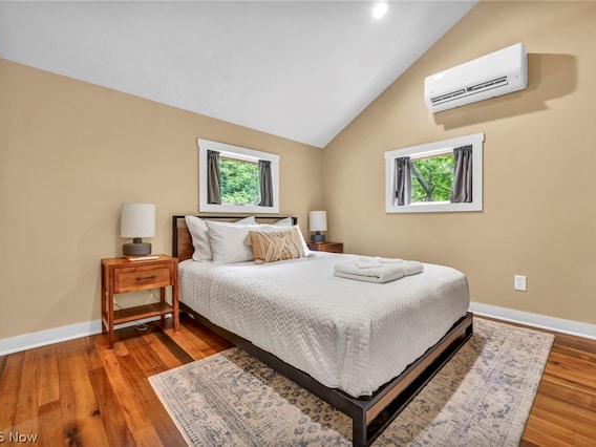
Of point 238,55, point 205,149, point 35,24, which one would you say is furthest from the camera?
point 205,149

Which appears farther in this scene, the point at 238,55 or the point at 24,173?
the point at 238,55

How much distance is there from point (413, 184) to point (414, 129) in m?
0.67

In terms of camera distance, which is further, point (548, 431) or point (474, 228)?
point (474, 228)

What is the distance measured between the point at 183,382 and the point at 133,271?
107 cm

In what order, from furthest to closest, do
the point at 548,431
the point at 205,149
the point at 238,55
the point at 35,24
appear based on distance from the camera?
the point at 205,149 → the point at 238,55 → the point at 35,24 → the point at 548,431

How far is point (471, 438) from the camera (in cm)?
128

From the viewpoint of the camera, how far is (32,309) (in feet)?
7.81

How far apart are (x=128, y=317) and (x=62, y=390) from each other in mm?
728

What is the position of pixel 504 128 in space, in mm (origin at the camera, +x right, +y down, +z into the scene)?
(2102, -965, 2788)

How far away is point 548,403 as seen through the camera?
151cm

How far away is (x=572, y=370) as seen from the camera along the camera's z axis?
182 centimetres

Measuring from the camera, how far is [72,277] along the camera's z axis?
8.37ft

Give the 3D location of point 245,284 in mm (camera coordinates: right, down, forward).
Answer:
(-361, 426, 1989)

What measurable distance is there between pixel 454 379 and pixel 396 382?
63 centimetres

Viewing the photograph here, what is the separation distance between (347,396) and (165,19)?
2.94 meters

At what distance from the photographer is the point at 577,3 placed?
2.39 metres

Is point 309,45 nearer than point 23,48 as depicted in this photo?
No

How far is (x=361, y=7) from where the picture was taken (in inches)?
107

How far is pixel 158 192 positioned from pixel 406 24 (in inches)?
126

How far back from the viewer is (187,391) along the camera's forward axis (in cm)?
170

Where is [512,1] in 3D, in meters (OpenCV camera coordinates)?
(2.15, -2.22, 2.74)

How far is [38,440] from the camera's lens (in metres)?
1.36
